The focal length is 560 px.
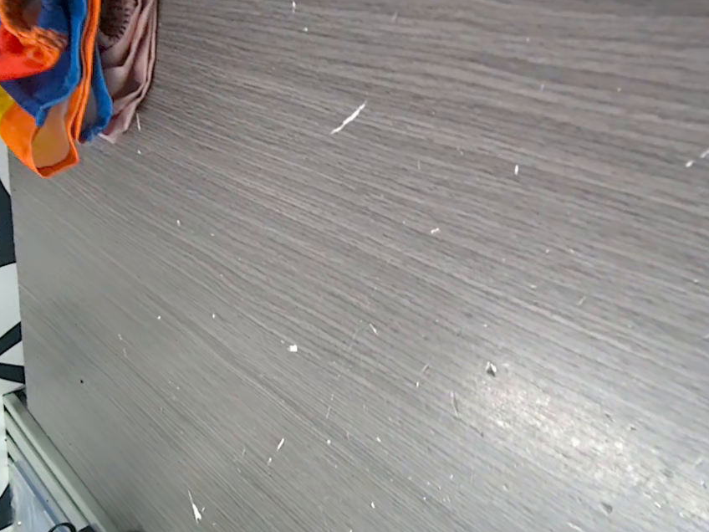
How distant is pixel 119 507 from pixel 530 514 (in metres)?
0.415

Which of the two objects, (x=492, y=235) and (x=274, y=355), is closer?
(x=492, y=235)

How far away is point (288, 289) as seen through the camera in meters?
0.294

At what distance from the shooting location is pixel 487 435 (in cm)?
21.6

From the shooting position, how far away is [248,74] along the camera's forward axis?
286 mm

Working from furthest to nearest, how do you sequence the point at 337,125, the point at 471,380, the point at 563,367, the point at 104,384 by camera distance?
the point at 104,384, the point at 337,125, the point at 471,380, the point at 563,367

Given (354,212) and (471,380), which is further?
(354,212)

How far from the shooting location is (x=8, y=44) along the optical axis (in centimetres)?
30.2

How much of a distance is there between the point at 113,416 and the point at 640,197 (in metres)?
0.451

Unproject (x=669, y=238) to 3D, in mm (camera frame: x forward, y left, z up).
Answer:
(152, -92, 7)

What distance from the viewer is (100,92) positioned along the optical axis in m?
0.324

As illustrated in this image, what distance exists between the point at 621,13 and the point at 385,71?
0.096 meters

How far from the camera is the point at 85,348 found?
51.2 cm

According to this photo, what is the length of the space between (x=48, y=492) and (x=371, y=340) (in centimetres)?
52.6

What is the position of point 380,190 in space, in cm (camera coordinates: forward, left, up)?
(23.4, -1.2, 3.0)

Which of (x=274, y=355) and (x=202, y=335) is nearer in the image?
(x=274, y=355)

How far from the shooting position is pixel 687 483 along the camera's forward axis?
0.161 metres

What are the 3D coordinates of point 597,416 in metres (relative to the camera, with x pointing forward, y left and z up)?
(0.179, -0.081, -0.047)

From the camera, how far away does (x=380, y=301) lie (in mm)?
246

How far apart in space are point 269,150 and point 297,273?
0.059 meters

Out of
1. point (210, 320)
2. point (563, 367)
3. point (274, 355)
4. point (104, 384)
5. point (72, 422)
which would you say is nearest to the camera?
point (563, 367)

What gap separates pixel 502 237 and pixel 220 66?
7.29 inches

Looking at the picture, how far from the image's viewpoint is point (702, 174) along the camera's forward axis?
0.465ft
